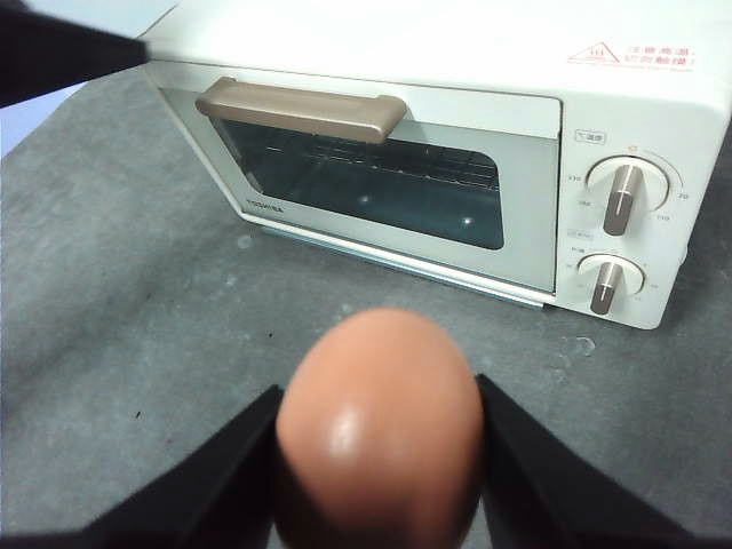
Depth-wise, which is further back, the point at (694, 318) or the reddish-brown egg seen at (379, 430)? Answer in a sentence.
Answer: The point at (694, 318) is further away.
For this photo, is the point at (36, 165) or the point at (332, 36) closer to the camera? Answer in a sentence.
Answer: The point at (332, 36) is closer.
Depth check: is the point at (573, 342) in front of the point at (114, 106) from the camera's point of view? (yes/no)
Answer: Yes.
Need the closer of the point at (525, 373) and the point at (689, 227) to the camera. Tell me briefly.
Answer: Looks like the point at (689, 227).
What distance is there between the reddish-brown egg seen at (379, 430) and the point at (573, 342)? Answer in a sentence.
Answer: My estimate is 313 mm.
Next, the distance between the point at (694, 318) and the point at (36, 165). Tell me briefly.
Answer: Close to 775 mm.
